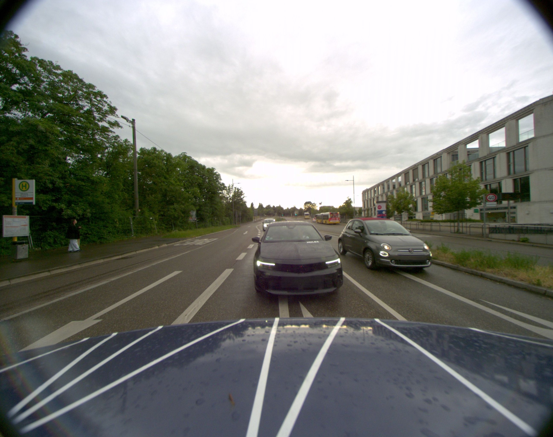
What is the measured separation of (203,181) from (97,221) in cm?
2331

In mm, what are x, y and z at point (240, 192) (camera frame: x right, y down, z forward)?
(-11019, -8417, 58578)

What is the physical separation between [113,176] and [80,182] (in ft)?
19.2

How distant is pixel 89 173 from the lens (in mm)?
12334

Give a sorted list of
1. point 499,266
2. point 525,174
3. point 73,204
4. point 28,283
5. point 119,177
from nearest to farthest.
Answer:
point 499,266
point 28,283
point 73,204
point 119,177
point 525,174

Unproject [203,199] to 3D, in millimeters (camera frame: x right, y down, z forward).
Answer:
(-15081, -4276, 39249)

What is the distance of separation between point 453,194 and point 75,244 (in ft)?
90.1

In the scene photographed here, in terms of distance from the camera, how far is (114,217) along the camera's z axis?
1602cm

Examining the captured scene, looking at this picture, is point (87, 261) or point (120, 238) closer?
point (87, 261)

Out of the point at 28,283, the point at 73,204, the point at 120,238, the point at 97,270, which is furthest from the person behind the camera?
the point at 120,238

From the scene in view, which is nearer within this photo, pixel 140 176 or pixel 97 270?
pixel 97 270

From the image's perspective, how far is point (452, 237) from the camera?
15.9 meters

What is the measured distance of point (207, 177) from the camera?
36.5 m

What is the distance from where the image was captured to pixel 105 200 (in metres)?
13.9

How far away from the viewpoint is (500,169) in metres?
28.4

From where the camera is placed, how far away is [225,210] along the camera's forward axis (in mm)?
47000

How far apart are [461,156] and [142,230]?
51187 millimetres

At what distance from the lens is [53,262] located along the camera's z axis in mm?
8354

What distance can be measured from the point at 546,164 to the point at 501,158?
5.54 m

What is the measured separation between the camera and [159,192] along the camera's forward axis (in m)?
22.5

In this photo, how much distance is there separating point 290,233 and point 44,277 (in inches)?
328

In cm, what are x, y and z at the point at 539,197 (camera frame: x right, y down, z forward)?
(3209, -280, 2383)

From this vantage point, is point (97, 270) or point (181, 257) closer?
point (97, 270)
